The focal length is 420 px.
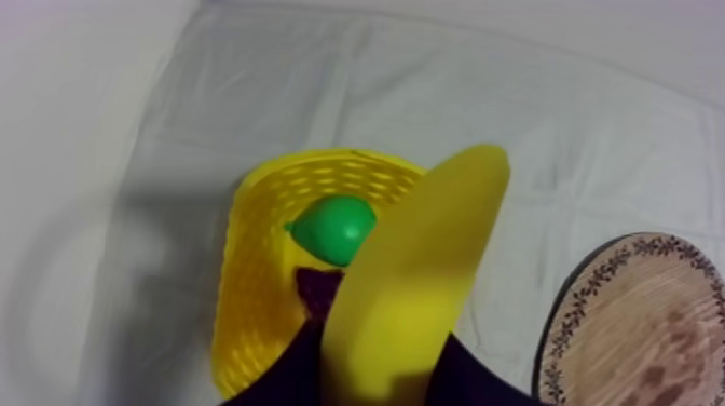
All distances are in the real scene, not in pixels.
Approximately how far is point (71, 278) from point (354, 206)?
33.1cm

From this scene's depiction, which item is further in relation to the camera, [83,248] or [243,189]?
[83,248]

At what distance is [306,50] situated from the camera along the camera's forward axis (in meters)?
0.500

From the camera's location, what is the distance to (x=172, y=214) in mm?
455

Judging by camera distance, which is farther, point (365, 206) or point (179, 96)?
point (179, 96)

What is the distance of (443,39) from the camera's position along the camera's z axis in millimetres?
497

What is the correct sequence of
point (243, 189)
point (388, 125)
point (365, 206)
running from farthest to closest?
point (388, 125) → point (365, 206) → point (243, 189)

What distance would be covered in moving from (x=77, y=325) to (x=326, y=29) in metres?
0.483

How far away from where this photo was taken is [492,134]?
1.514ft

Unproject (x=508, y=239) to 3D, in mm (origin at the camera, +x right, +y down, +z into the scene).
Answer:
(159, 35, 433)

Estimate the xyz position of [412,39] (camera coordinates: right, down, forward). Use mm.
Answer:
(64, -213, 498)

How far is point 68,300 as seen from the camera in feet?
1.242

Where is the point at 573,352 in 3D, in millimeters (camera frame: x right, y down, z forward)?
(229, 157, 391)

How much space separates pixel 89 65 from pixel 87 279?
0.246 m

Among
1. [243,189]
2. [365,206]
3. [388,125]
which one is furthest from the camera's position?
[388,125]

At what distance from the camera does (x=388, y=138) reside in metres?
0.464

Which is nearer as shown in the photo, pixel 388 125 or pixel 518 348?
pixel 518 348

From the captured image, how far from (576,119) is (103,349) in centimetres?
64.8

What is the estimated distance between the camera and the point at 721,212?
1.376ft

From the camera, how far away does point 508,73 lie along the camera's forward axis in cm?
48.2

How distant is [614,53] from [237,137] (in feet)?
1.677

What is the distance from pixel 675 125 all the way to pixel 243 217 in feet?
1.866

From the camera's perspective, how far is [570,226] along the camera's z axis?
0.433 meters
